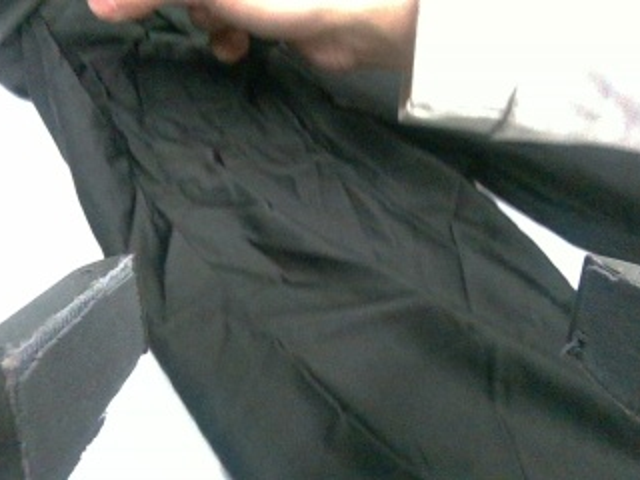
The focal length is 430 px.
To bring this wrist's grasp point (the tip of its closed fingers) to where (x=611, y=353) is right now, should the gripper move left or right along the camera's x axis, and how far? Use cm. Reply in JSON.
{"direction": "right", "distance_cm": 4.2}

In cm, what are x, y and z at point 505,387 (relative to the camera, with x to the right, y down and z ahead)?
(6.7, 5.3, 15.6)

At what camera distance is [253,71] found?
10.32 inches

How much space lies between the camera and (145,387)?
13.7cm

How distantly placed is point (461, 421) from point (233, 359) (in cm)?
7.9

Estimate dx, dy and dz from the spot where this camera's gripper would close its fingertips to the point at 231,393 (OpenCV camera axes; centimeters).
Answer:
(-3.8, 4.2, 2.5)

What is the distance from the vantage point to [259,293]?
0.549 ft

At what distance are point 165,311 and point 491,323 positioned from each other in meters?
0.125

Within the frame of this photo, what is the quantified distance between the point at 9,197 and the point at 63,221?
2.8 centimetres

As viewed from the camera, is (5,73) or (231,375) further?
(5,73)

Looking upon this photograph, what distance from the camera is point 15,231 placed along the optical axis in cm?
16.9

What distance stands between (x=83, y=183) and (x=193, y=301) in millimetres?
79

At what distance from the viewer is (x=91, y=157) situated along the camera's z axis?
19.7cm

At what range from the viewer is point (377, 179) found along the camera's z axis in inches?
8.89

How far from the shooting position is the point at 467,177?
0.790ft

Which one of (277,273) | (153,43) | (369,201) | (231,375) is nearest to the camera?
(231,375)

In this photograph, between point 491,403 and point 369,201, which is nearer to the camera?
point 491,403

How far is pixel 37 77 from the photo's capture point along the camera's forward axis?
0.224 metres

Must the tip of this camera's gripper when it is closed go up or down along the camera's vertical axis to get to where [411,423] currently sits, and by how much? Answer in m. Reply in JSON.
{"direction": "down", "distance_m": 0.053}

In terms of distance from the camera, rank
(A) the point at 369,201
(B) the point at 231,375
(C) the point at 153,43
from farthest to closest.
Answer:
1. (C) the point at 153,43
2. (A) the point at 369,201
3. (B) the point at 231,375

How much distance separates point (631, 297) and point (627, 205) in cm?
22.8

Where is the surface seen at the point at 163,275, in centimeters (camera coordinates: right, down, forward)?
(-6.0, 1.3, 16.4)

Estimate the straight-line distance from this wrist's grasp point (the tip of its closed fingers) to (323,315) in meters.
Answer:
0.058

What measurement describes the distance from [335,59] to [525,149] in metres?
0.133

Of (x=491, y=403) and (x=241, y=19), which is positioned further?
(x=241, y=19)

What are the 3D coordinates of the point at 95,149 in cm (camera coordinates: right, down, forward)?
(-10.5, -4.3, 20.0)

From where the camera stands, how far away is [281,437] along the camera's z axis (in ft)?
0.424
